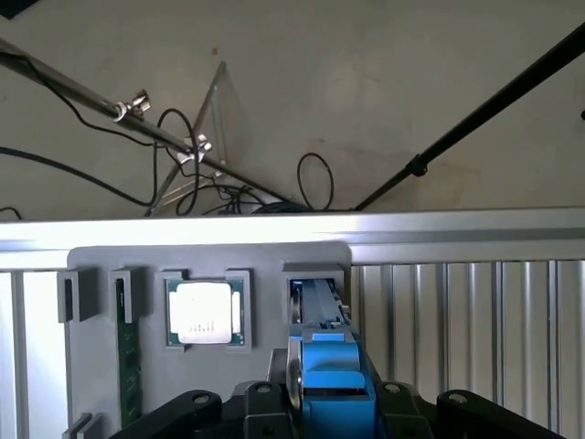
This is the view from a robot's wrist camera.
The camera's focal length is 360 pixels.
(1) Is the grey fixture @ <266, 275> further back in the scene than the disk @ <331, 367>?
Solution: Yes
(2) Is the point at <477, 163> further back in the scene than the square processor chip @ <206, 314>?
Solution: Yes
(3) Is the point at <118, 92> further back in the scene than the point at <201, 289>?
Solution: Yes
